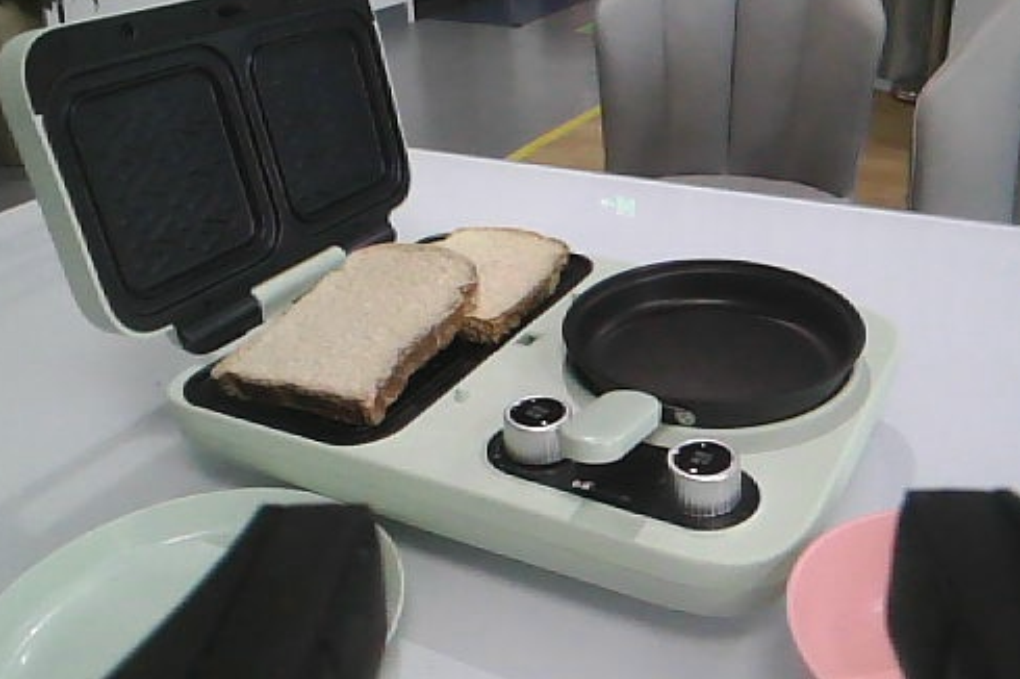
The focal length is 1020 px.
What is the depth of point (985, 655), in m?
0.082
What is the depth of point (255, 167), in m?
0.624
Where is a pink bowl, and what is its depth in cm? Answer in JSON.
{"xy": [846, 623], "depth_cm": 42.3}
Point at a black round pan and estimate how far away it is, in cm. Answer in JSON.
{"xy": [717, 338], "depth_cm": 59.0}
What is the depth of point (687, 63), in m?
1.815
